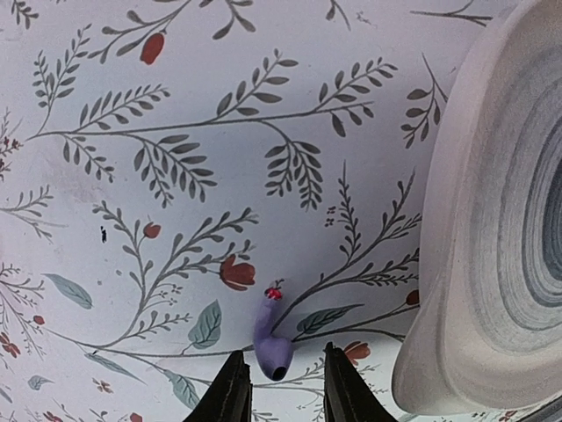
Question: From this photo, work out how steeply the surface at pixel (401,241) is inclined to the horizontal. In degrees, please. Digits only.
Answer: 0

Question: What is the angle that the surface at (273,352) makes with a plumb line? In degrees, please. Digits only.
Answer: 79

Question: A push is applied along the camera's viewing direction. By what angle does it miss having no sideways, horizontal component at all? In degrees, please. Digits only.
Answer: 13

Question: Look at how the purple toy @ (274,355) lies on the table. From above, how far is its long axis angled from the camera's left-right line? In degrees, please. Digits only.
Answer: 82

